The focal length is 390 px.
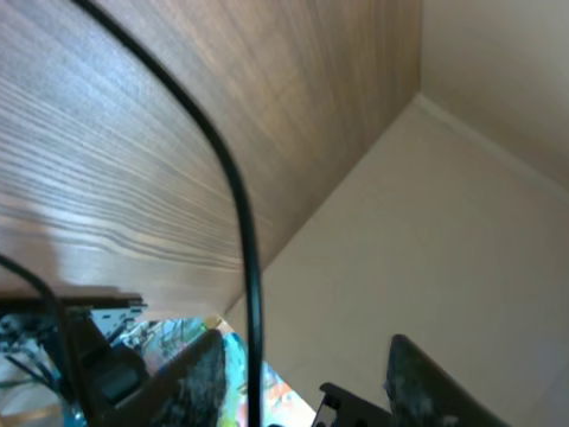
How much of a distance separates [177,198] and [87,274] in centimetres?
15.2

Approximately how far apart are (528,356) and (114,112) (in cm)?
91.1

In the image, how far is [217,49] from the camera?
1.420 feet

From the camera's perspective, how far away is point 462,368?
0.833 meters

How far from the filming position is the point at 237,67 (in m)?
0.472

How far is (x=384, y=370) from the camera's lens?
2.889 ft

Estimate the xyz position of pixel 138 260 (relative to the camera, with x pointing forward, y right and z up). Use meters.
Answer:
(0.587, -0.216, -0.070)

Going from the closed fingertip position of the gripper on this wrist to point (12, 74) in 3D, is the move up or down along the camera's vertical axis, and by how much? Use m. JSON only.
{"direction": "up", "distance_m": 0.142}

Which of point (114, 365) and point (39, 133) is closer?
point (39, 133)

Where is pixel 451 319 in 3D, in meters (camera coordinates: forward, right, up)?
(0.859, 0.385, -0.245)

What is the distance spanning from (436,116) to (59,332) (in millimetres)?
905

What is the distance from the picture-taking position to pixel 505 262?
84.7 cm

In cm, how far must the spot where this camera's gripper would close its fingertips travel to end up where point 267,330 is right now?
92.9

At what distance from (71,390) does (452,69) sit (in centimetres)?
86.1

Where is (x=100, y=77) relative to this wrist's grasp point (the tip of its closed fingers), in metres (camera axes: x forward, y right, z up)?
(0.265, -0.173, 0.158)

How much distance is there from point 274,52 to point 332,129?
0.953ft

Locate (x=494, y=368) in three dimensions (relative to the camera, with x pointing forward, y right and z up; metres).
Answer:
(0.815, 0.467, -0.344)

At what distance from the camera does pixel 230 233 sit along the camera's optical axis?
2.417 ft

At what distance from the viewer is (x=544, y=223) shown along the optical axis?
83.6cm

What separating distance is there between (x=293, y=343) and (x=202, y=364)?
0.930 meters

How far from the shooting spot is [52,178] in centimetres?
39.4

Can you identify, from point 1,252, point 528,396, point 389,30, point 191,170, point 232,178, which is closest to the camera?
point 1,252

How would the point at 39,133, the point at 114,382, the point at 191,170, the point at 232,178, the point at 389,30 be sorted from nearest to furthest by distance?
the point at 39,133 → the point at 114,382 → the point at 191,170 → the point at 232,178 → the point at 389,30

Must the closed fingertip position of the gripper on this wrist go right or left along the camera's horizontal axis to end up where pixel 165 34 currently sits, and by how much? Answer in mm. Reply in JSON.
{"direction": "left", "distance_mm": 120}

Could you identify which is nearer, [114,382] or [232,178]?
[114,382]

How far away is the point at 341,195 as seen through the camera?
3.260 ft

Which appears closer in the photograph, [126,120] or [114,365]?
[126,120]
